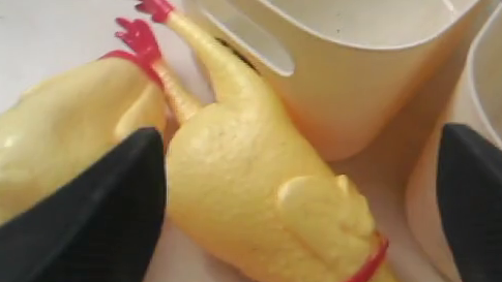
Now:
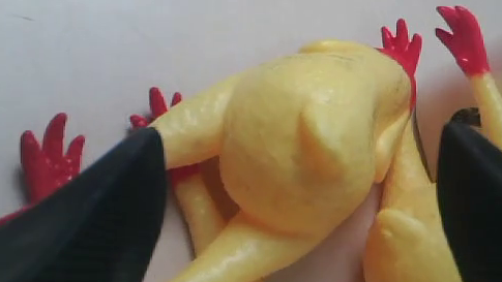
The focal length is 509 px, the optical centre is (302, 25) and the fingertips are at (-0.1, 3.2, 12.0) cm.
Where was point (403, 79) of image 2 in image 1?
[116, 68]
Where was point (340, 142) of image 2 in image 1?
[3, 172]
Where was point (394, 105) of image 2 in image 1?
[118, 92]
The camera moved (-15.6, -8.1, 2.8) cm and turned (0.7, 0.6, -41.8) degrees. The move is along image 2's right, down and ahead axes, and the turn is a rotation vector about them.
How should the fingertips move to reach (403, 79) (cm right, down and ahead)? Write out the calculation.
In image 1: (116, 68)
Lens distortion: small
With the camera's turn undone = (116, 68) rotated by (-0.7, -0.6, 41.8) degrees = (127, -63)
Disparity in x = 127 - 403 = -276 px
Pixels from centre = 127 - 302 = -175 px
Depth = (focal length × move right - pixels from centre × move ahead) / disparity = (509 × (-15.6) - (-175) × 2.8) / (-276) = (-7940.4 - (-490)) / (-276) = -7450.4 / (-276) = 27.0 cm
Right of the camera = (x - centre x) × depth / focal length = (403 - 302) × 27.0 / 509 = 5.4 cm
Down from the camera = (y - centre y) × depth / focal length = (79 - 25) × 27.0 / 509 = 2.9 cm
From the fingertips = (right, down, depth) - fingertips = (5.4, 2.9, 27.0) - (-0.1, 3.2, 12.0) = (5.5, -0.3, 15.0) cm
Between the fingers? no
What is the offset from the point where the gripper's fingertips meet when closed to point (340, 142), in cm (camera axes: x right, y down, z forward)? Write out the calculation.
In image 1: (3, 172)
Lens distortion: small
With the camera's turn undone = (3, 172) rotated by (-0.7, -0.6, 41.8) degrees = (-28, -62)
Disparity in x = -28 - 340 = -368 px
Pixels from centre = -28 - 302 = -330 px
Depth = (focal length × move right - pixels from centre × move ahead) / disparity = (509 × (-15.6) - (-330) × 2.8) / (-368) = (-7940.4 - (-924)) / (-368) = -7016.4 / (-368) = 19.1 cm
Right of the camera = (x - centre x) × depth / focal length = (340 - 302) × 19.1 / 509 = 1.4 cm
Down from the camera = (y - centre y) × depth / focal length = (142 - 25) × 19.1 / 509 = 4.4 cm
From the fingertips = (right, down, depth) - fingertips = (1.4, 4.4, 19.1) - (-0.1, 3.2, 12.0) = (1.5, 1.2, 7.1) cm
Between the fingers? no
